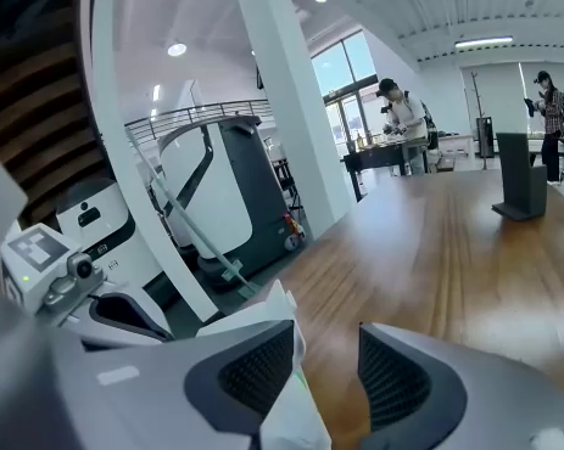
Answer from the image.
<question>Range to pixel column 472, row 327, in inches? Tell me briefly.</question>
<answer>Pixel column 472, row 327 is at a depth of 4.0 inches.</answer>
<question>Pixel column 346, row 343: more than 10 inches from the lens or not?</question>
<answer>No</answer>
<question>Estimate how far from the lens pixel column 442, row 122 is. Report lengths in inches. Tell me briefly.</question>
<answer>Relative to the camera, pixel column 442, row 122 sits at a depth of 134.3 inches.</answer>
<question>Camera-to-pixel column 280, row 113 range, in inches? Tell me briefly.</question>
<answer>Along the camera's viewing axis, pixel column 280, row 113 is 39.0 inches out.</answer>
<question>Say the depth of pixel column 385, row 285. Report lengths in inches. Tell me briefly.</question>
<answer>In camera coordinates, pixel column 385, row 285 has a depth of 8.3 inches.</answer>
